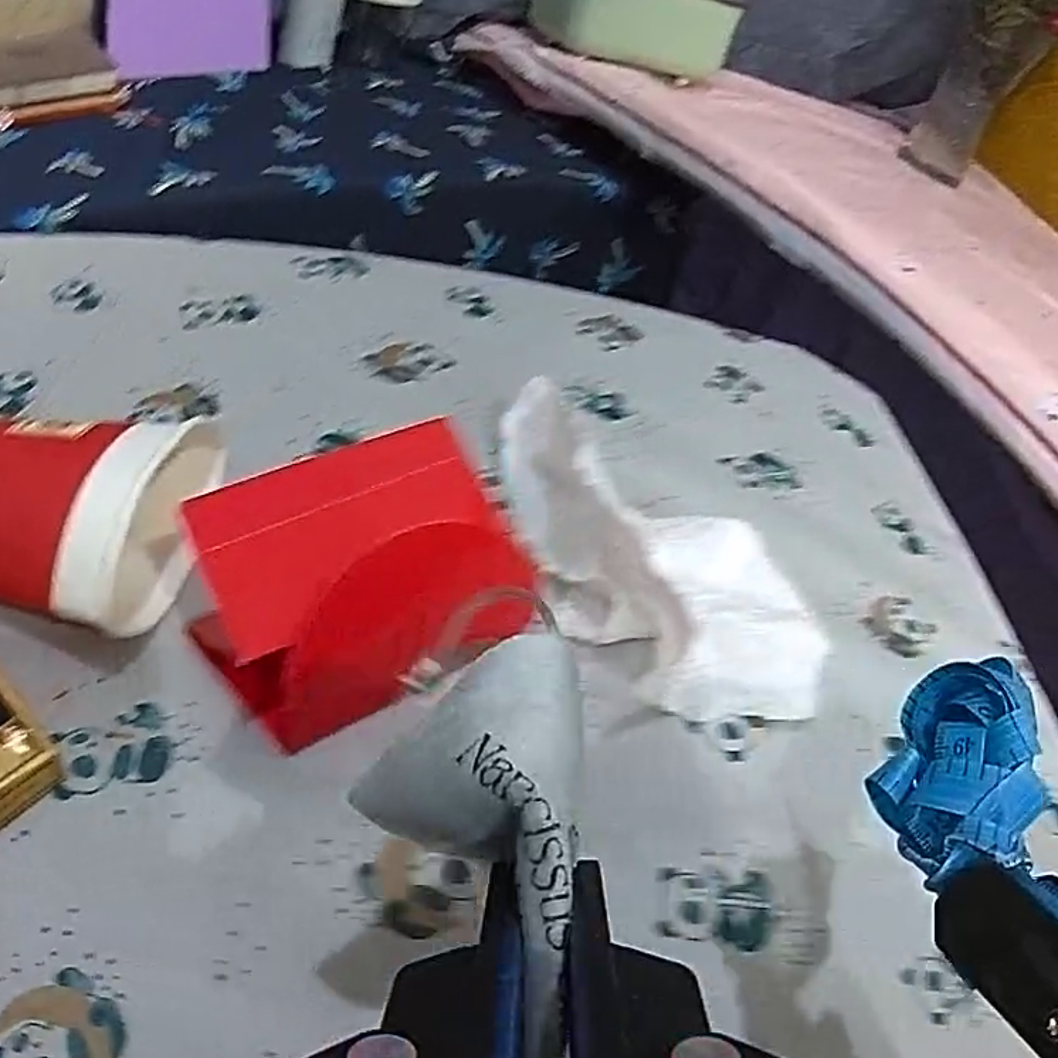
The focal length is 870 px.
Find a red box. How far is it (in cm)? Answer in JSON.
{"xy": [341, 562], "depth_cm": 22.1}
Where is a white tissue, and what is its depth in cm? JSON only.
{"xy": [726, 580], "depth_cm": 28.9}
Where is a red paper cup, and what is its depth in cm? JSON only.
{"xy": [48, 516], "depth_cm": 20.4}
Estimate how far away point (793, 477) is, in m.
0.375
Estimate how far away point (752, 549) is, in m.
0.297
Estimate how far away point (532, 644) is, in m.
0.132
